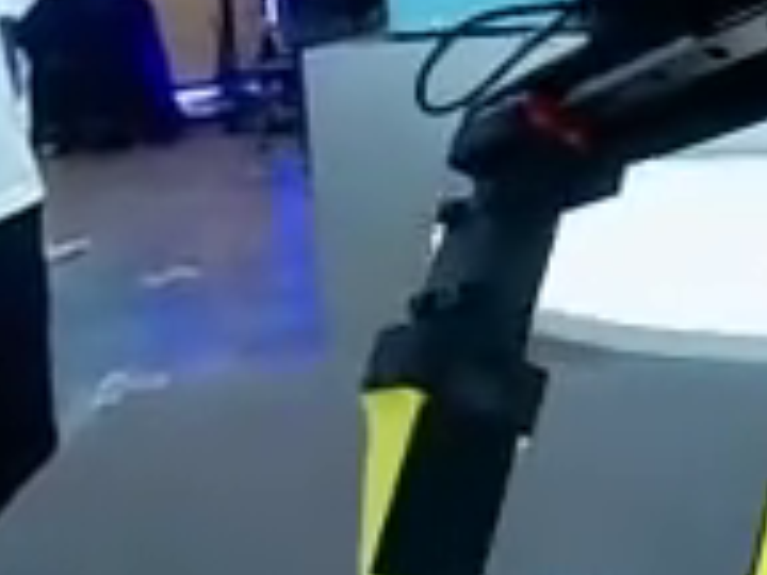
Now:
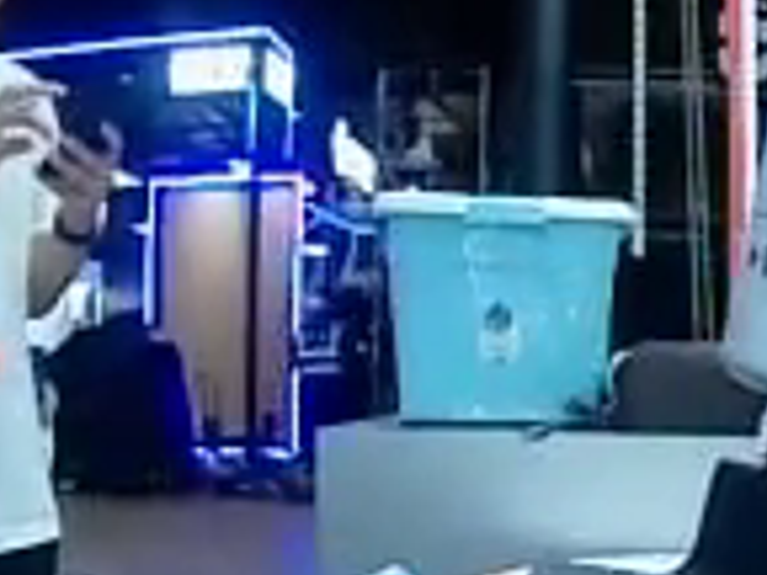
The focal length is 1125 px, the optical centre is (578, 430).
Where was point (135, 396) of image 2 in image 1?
[109, 52]
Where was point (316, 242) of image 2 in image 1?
out of view
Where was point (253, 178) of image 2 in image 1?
out of view
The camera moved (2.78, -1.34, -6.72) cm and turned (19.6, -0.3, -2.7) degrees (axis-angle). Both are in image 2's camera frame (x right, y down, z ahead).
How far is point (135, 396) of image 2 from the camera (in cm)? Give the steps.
Match in image 1: (109, 52)
Lens distortion: too large to triangulate
Estimated depth ≈ 536.0 cm
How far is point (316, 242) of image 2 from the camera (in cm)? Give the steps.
Match in image 1: out of view, so can't triangulate
Estimated depth ≈ 554.8 cm
